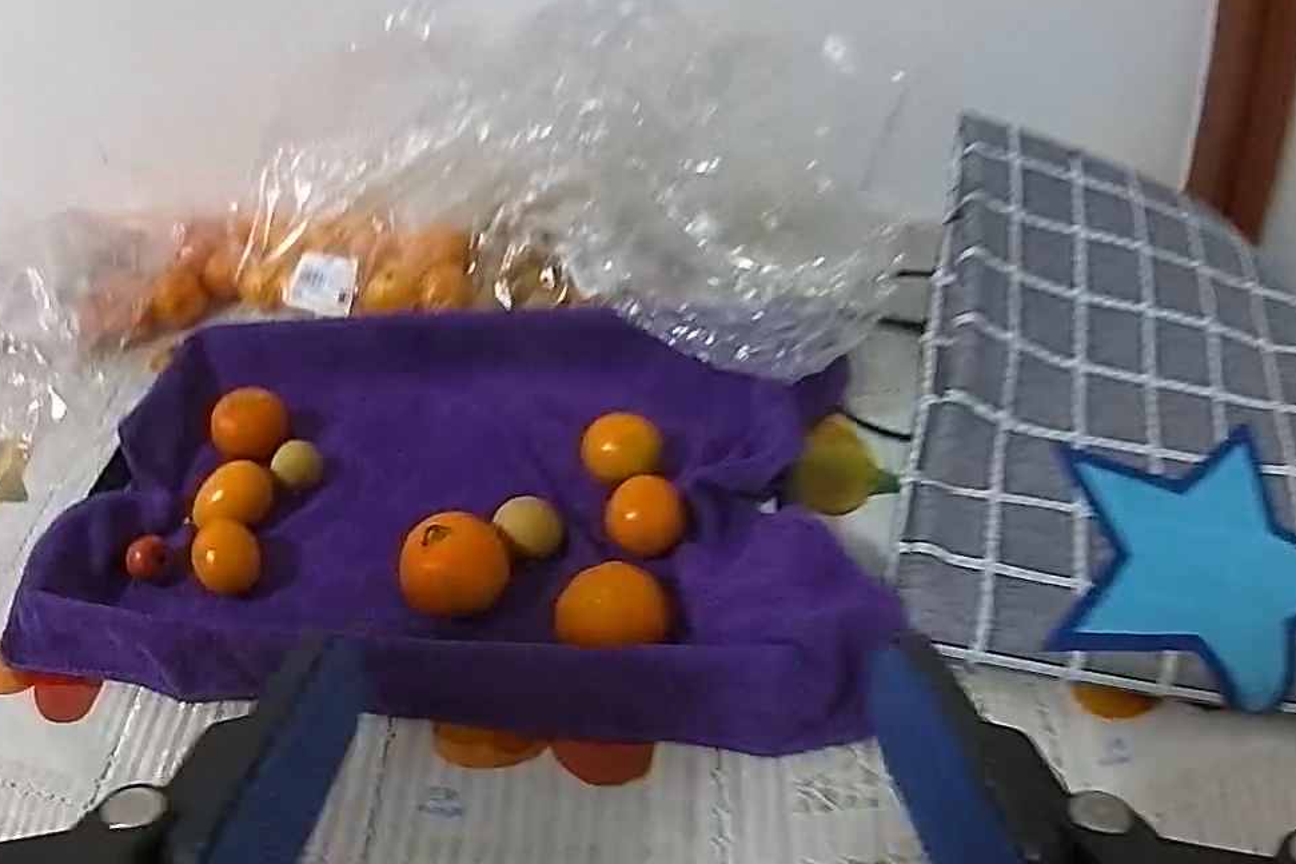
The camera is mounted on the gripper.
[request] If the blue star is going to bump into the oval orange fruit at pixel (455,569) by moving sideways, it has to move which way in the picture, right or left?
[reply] Left.
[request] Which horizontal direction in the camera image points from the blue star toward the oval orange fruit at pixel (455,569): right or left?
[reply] Left.
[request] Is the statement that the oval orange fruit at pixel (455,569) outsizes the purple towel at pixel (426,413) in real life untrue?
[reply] Yes.
